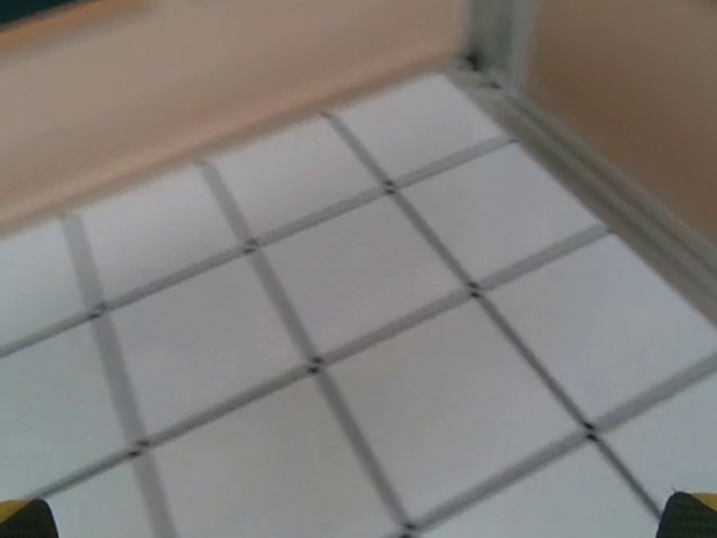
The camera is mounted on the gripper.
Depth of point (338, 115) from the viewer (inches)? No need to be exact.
19 in.

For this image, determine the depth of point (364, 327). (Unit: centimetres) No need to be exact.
35 cm.

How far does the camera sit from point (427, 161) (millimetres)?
439 mm.

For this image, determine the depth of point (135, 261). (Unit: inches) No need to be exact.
16 in.

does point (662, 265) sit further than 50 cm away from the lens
No.

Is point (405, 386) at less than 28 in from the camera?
Yes.

